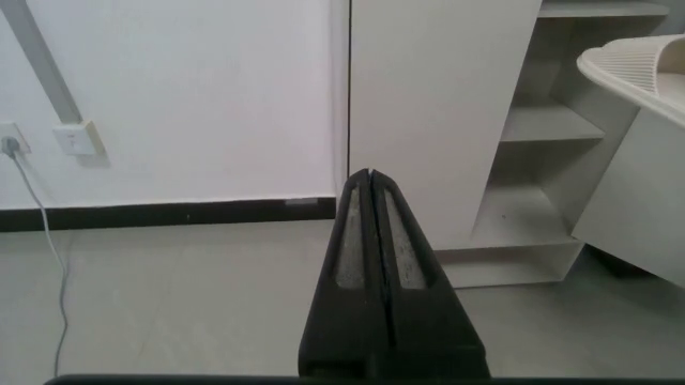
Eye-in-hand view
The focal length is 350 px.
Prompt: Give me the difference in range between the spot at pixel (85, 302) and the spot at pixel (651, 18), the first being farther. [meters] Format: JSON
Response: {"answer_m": 0.182}

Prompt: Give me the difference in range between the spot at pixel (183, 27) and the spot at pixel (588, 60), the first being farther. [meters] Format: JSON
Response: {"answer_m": 0.272}

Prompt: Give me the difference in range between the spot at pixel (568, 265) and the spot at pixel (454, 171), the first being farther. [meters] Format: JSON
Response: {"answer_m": 0.181}

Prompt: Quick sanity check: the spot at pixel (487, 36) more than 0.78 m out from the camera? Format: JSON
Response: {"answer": false}

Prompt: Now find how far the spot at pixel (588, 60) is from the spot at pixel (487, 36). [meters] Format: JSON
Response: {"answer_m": 0.121}

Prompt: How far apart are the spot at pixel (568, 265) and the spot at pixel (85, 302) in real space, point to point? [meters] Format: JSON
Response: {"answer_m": 0.941}

